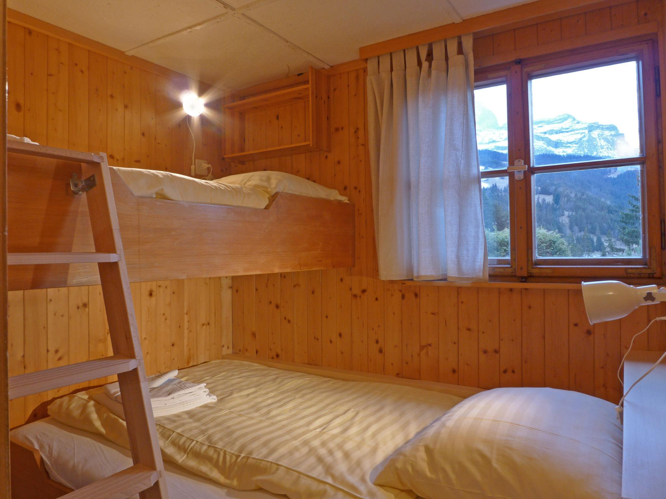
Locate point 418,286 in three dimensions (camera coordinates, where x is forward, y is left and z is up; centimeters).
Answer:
(245, -47, -20)

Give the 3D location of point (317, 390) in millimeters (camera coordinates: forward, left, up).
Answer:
(2248, 76, -710)

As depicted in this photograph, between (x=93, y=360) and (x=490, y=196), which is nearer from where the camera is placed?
(x=93, y=360)

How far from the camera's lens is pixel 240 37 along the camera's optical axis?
239 centimetres

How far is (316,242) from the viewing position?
234 cm

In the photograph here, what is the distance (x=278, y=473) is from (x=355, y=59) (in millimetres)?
2229

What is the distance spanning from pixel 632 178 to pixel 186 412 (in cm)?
224

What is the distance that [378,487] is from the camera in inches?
52.7

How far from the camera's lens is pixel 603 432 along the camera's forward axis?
4.30 ft

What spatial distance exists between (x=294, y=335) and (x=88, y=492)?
76.3 inches

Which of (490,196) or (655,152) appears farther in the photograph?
(490,196)

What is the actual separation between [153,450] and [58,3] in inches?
79.8

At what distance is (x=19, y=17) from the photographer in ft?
6.94

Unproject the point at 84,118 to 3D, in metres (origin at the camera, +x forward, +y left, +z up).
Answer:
(2.39, 1.33, 0.70)

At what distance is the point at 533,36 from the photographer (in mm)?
2180

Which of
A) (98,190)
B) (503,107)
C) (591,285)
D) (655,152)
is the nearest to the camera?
(591,285)

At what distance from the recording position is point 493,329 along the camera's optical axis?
2.24 metres

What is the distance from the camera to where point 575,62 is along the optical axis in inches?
83.0

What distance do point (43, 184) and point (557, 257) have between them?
6.94 feet

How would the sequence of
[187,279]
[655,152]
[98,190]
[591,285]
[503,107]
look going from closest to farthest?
[591,285] → [98,190] → [655,152] → [503,107] → [187,279]

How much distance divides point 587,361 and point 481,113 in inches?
52.2

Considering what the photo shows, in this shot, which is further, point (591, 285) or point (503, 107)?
point (503, 107)

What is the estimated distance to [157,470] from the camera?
44.5 inches
